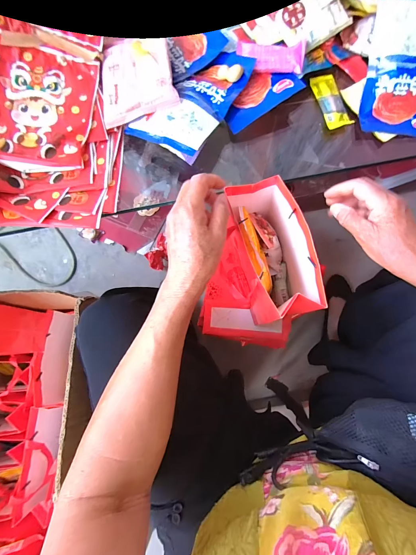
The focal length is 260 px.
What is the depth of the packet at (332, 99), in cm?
38.7
